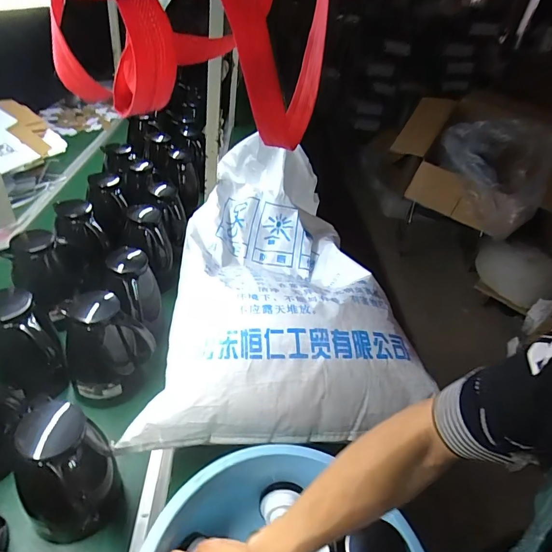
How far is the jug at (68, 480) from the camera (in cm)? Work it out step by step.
Opposite edges: (67, 400), (67, 544)
Real span ≈ 20.4 cm
Span in pixels = 544 - 400 = 144 px
Focal length ≈ 380 px
Depth = focal length * real span / span in pixels = 380 * 20.4 / 144 = 53.8 cm
